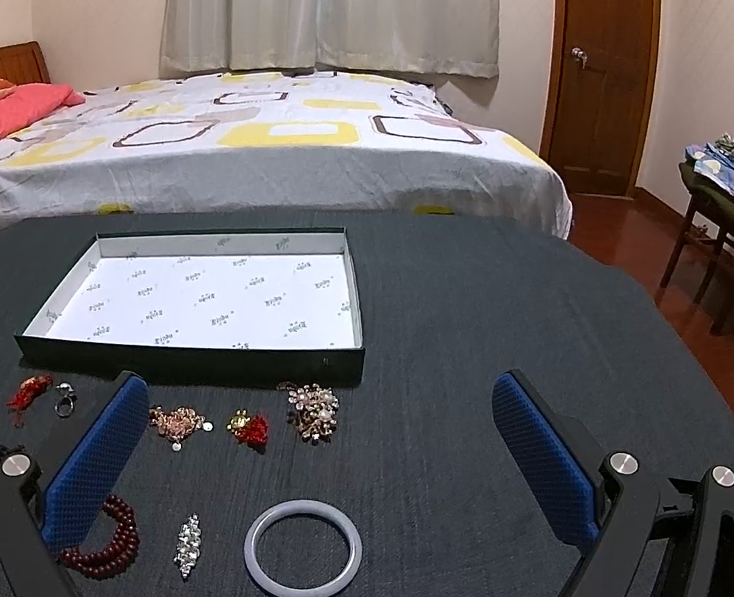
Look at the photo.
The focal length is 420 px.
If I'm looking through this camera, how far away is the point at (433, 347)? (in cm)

approx. 38.0 centimetres

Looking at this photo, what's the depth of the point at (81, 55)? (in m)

approx. 1.560 metres

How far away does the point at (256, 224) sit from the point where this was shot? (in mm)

approx. 604 millimetres

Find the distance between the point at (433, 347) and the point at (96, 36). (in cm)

approx. 233.6 centimetres

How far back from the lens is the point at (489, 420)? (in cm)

approx. 31.1 centimetres

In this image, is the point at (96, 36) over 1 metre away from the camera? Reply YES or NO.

YES

